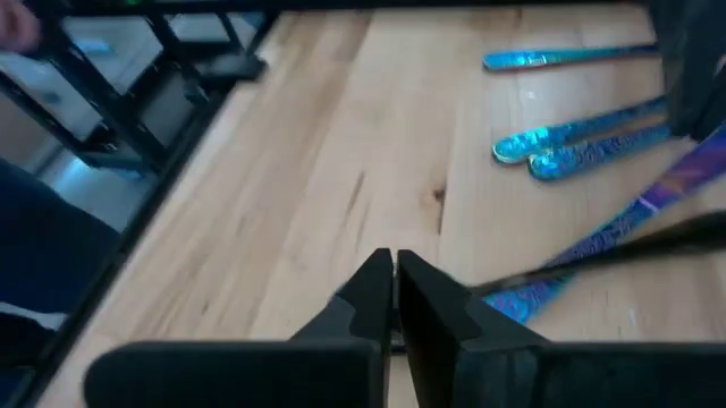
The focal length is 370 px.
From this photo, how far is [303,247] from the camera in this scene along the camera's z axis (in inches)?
8.43

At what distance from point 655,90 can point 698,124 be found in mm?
160

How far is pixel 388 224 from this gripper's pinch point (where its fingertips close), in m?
0.106

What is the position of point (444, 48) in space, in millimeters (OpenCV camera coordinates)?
(69, -129, 306)

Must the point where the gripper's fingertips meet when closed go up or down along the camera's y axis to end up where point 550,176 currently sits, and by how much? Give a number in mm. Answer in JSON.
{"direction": "up", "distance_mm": 34}

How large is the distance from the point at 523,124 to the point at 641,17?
0.508 feet

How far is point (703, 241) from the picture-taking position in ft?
0.585

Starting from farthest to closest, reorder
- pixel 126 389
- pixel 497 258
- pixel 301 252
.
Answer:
pixel 301 252 > pixel 497 258 > pixel 126 389

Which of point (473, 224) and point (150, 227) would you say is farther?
point (150, 227)

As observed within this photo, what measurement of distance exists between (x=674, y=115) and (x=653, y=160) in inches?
4.46

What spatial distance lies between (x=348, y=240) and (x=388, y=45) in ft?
0.639

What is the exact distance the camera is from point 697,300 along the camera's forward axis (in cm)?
16.5

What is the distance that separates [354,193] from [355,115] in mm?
74

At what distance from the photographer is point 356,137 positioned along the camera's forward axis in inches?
10.24

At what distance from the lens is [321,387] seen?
0.034 meters

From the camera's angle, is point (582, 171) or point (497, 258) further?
point (582, 171)

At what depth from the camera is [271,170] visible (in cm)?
25.4

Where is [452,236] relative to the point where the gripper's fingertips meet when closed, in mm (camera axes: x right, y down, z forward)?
(40, 0, 94)

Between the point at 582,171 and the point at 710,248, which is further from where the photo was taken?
the point at 582,171

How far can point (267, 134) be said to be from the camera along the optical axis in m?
0.278

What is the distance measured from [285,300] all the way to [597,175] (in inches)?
7.51

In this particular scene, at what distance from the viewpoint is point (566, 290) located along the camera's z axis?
0.579ft

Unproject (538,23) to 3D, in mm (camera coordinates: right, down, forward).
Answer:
(148, -150, 306)

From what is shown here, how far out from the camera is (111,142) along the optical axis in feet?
5.383

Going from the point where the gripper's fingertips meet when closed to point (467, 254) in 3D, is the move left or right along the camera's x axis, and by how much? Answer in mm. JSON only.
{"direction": "right", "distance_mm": 46}

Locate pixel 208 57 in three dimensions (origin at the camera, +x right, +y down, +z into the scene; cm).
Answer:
(-14.6, -13.9, 34.9)

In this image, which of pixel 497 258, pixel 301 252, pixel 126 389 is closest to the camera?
pixel 126 389
